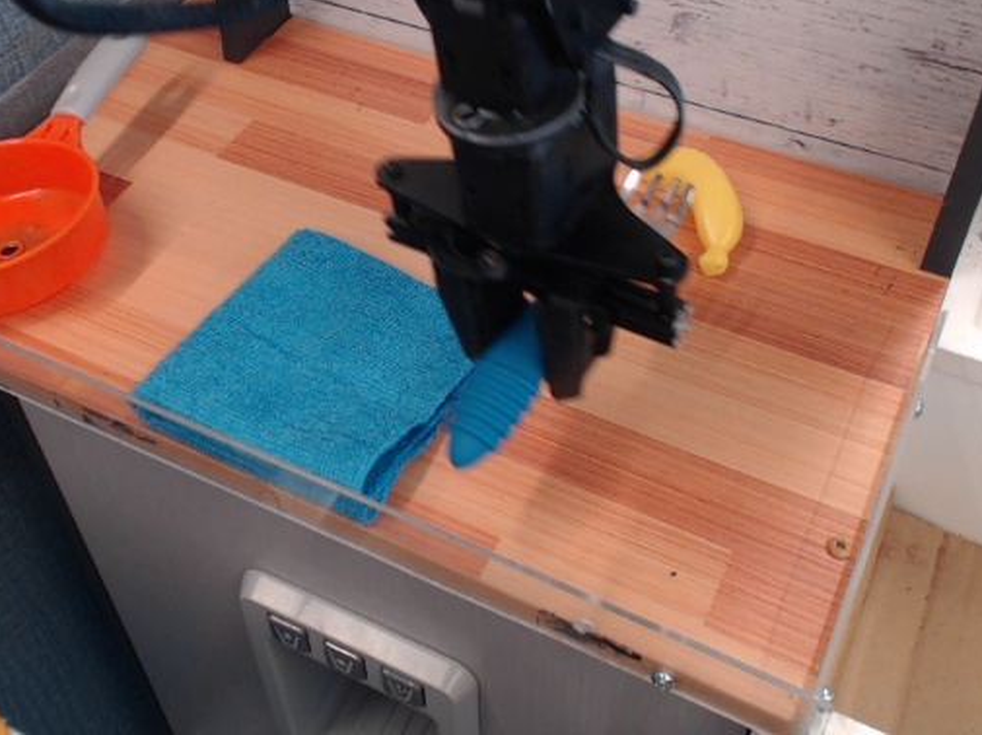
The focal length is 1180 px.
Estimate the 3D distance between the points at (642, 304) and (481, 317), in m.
0.061
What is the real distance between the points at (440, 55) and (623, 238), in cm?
7.5
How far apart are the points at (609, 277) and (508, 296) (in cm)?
5.4
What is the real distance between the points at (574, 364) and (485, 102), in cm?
9.3
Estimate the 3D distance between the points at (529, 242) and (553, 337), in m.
0.035
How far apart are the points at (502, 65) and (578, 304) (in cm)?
7.9
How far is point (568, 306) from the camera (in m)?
0.339
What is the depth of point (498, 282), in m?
0.381
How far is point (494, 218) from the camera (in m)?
0.335
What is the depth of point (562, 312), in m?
0.341
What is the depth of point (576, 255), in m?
0.330
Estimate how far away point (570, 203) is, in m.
0.338
